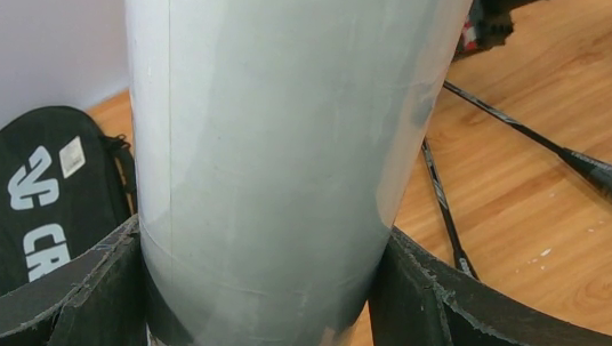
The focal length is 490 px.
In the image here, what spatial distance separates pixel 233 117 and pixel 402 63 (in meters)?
0.026

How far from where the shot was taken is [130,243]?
0.372ft

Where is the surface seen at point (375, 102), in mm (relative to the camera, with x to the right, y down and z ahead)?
(10, -11, 75)

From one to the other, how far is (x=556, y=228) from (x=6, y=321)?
412 mm

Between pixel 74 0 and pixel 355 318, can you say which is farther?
pixel 74 0

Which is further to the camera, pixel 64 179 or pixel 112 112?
pixel 112 112

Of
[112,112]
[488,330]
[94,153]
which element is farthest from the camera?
[112,112]

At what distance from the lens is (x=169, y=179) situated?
0.086 metres

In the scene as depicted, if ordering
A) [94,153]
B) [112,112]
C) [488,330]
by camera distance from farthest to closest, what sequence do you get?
[112,112] > [94,153] > [488,330]

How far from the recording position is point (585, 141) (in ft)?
1.457

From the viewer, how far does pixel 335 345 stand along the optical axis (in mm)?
119

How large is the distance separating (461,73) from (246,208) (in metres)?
0.496

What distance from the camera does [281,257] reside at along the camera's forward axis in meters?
0.091

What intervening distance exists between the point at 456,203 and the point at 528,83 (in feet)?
0.513

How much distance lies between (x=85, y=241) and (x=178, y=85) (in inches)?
20.22

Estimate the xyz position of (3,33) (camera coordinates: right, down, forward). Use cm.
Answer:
(-39.8, -18.4, 61.3)

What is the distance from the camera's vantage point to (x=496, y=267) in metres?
0.396

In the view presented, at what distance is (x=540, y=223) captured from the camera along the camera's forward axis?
408mm

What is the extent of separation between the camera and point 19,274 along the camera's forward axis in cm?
52.2

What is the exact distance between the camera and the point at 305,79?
70mm

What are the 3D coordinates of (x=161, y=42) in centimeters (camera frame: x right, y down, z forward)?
(-2.2, -1.9, 7.2)

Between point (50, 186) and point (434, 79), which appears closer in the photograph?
point (434, 79)

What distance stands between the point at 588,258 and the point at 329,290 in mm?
349
